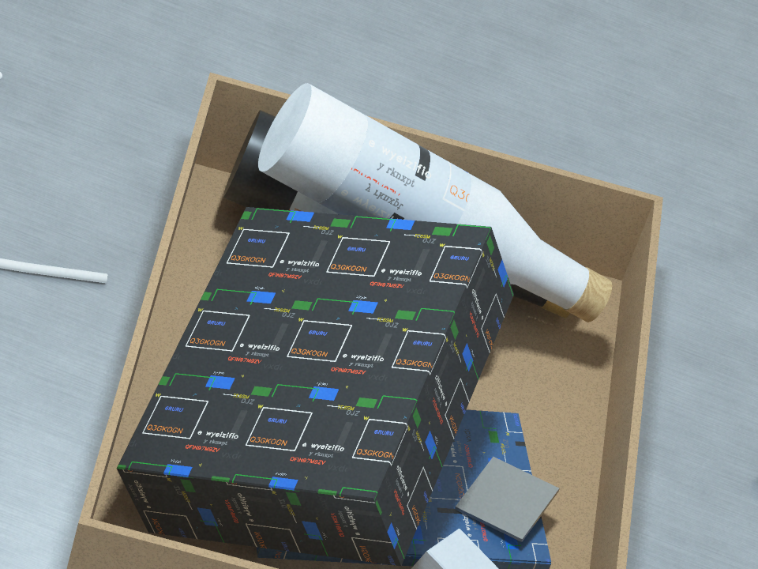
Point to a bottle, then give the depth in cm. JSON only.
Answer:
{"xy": [413, 189], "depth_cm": 178.6}

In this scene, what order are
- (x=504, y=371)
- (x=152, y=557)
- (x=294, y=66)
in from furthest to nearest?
(x=294, y=66)
(x=504, y=371)
(x=152, y=557)

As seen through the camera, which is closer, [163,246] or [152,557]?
[152,557]

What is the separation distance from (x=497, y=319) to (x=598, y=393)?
16.3cm

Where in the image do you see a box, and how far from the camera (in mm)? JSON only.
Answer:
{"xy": [319, 384], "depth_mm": 1662}

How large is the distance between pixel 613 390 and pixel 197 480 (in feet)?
1.096

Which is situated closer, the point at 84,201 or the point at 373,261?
the point at 373,261

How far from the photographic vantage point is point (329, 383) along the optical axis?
65.37 inches

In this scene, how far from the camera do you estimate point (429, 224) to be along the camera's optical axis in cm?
172.7

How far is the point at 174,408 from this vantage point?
1.678 meters

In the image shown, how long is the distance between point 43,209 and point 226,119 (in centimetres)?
13.1

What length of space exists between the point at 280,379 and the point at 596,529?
231 millimetres

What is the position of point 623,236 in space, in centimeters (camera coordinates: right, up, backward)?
(15.8, 3.1, -193.0)

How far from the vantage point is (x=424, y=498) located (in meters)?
1.656

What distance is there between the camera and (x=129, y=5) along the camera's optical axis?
2045mm

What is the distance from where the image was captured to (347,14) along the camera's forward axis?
6.872ft

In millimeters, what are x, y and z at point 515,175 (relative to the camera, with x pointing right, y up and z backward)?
(88, 69, -1909)

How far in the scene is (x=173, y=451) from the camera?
5.432 feet

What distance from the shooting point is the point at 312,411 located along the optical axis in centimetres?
164.9
